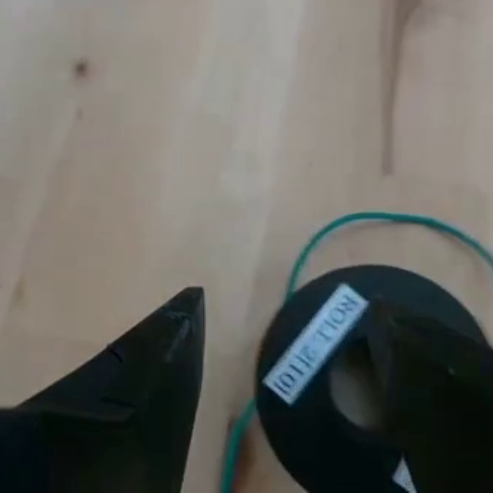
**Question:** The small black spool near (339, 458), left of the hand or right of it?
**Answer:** right

